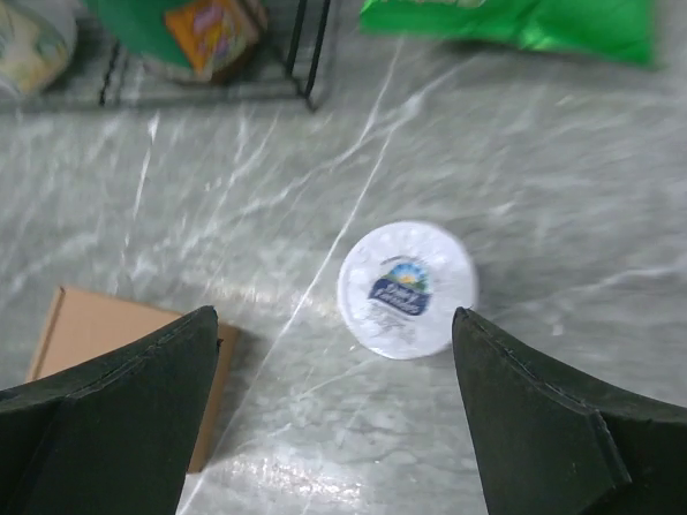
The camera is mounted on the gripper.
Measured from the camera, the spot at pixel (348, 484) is 11 inches away.
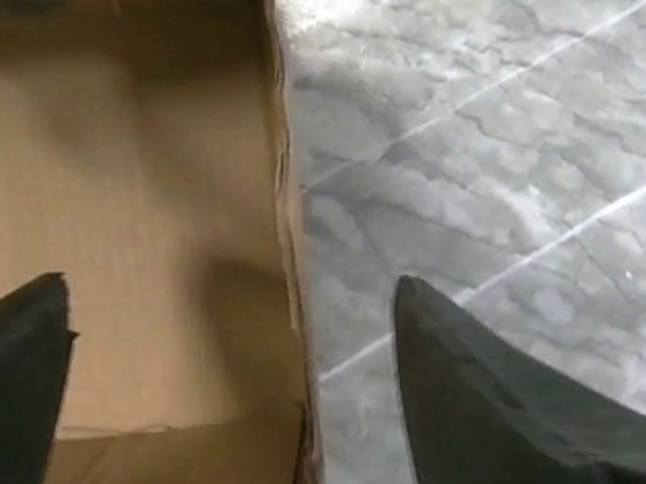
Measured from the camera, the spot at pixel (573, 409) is 4 inches away.
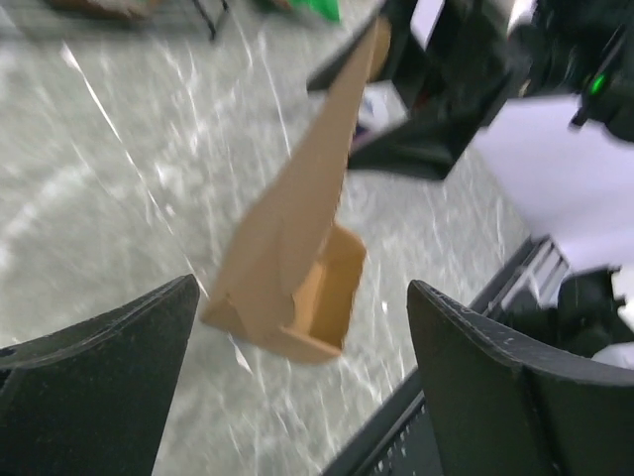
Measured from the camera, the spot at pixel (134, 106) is 14 inches away.
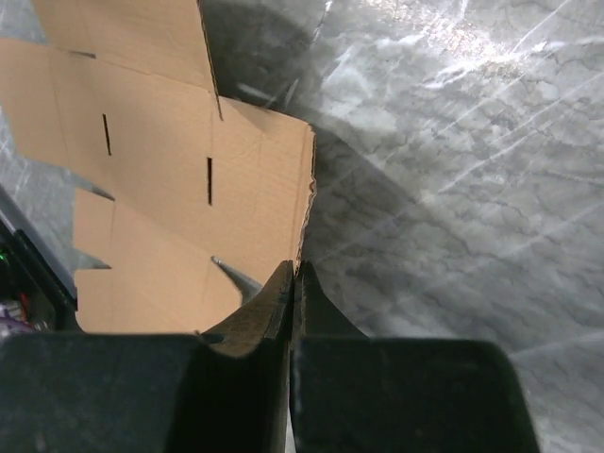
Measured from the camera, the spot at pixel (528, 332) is 6 inches away.
